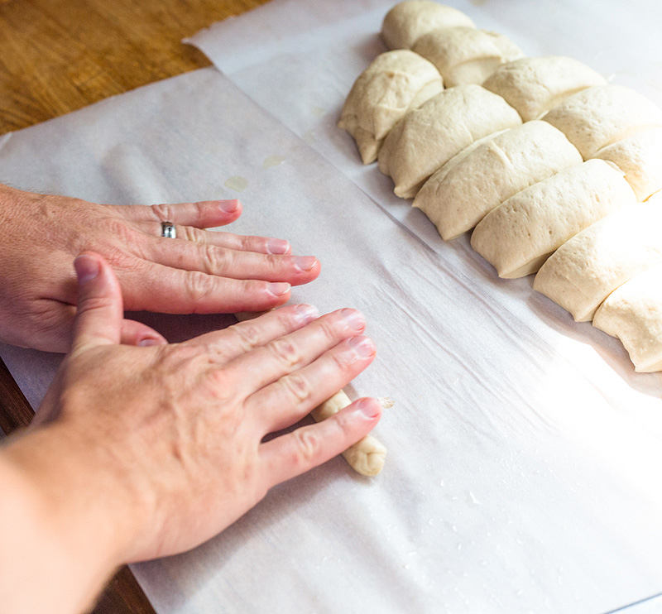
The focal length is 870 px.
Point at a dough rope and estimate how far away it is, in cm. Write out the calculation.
Position in the image: (365, 446)
Edge pixels: (247, 312), (380, 471)
Apparent size = sqrt((380 - 247)^2 + (471 - 312)^2) = 207 px
Actual size ≈ 11.1 cm
Distance = focal length * actual size / apparent size = 870 * 11.1 / 207 = 46.7 cm
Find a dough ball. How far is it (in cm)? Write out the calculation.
Position in the image: (549, 216)
Edge pixels: (482, 256), (621, 173)
Apparent size = sqrt((621 - 482)^2 + (256 - 173)^2) = 162 px
Actual size ≈ 10.0 cm
Distance = focal length * actual size / apparent size = 870 * 10.0 / 162 = 53.7 cm
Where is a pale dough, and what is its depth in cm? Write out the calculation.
Position in the image: (493, 175)
Edge pixels: (425, 212), (563, 136)
Apparent size = sqrt((563 - 425)^2 + (212 - 136)^2) = 158 px
Actual size ≈ 10.1 cm
Distance = focal length * actual size / apparent size = 870 * 10.1 / 158 = 55.6 cm
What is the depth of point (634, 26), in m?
0.722
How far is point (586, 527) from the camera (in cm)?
46.4
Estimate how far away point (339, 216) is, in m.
0.597
